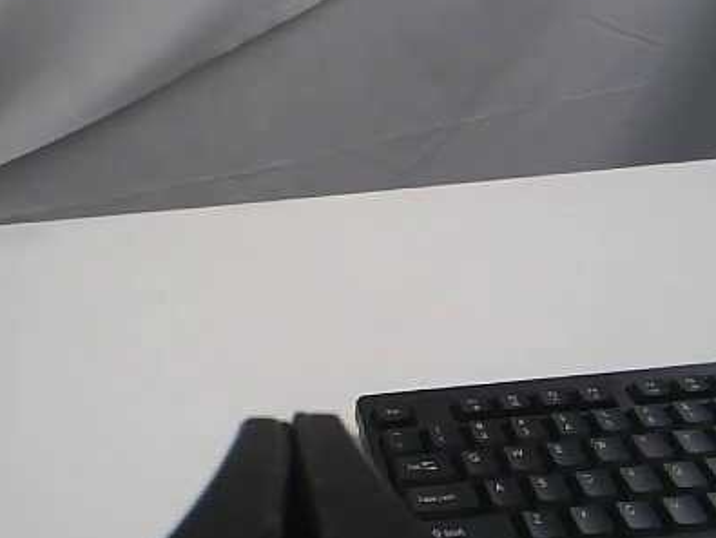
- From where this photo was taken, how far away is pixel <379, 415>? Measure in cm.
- 39.6 centimeters
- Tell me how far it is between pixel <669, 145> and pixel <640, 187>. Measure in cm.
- 51.0 centimeters
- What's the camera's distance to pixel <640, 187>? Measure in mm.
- 658 millimeters
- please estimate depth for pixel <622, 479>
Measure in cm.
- 36.6 centimeters
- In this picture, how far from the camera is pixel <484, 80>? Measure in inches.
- 41.1 inches
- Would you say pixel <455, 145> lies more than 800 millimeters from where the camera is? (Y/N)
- Y
